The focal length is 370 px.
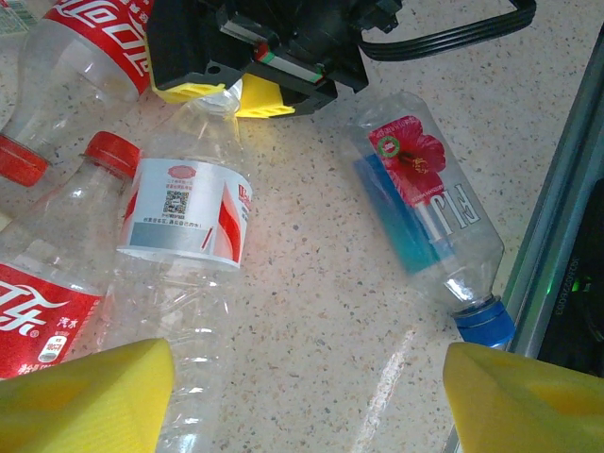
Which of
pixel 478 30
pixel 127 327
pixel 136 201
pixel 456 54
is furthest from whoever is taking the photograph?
pixel 456 54

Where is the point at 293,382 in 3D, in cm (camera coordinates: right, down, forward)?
(-0.6, 9.8, 22.9)

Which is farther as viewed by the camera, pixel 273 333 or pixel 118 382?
pixel 273 333

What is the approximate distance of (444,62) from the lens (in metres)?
0.298

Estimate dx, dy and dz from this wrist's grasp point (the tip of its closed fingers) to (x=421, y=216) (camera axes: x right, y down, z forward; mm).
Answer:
(67, -40, 116)

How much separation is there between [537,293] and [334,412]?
17.3 centimetres

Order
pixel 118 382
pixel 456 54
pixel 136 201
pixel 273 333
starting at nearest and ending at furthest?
pixel 118 382, pixel 136 201, pixel 273 333, pixel 456 54

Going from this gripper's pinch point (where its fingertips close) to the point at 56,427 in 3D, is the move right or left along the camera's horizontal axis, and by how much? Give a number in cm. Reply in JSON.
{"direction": "left", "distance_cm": 3.9}

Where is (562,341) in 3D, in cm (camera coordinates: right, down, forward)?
(18.1, 8.0, 25.3)

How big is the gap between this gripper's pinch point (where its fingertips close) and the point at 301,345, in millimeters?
148

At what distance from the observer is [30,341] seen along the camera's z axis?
167 millimetres

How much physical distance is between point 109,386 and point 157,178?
0.135 m

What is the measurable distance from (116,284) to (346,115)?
19.3 cm

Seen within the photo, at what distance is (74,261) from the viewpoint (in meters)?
0.183

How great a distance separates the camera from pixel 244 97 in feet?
0.781

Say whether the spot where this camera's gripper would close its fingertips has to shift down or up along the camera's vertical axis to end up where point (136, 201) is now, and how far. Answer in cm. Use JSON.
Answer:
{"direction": "up", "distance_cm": 4.7}

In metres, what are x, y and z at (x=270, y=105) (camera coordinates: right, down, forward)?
(-0.019, -0.075, 0.227)

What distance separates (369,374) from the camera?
23.7cm

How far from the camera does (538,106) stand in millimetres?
302

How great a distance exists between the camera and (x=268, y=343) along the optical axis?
0.232 metres

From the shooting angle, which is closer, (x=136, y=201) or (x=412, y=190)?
(x=136, y=201)

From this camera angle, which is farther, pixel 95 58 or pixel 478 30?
pixel 95 58

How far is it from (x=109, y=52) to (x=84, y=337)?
166 mm

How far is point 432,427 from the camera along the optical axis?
0.769ft

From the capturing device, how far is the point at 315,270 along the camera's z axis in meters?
0.247

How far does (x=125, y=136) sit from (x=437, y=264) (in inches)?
8.55

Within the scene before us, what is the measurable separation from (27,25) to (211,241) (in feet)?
0.612
